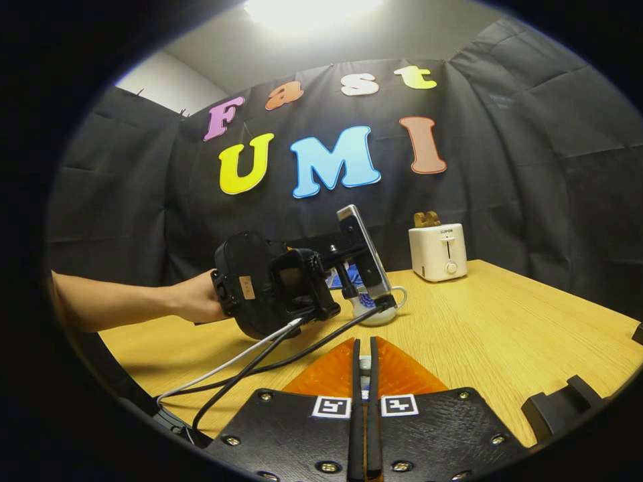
3D distance between the surface at (342, 177) and the surface at (326, 121) (inches)	13.5
the surface at (236, 113)-the surface at (494, 242) closer to camera	surface at (494, 242)
line length the surface at (224, 167) to the surface at (494, 242) (inches)	48.6
estimated depth of the surface at (326, 121) (inches)	32.5
the surface at (495, 233) camera range (inches)	23.6
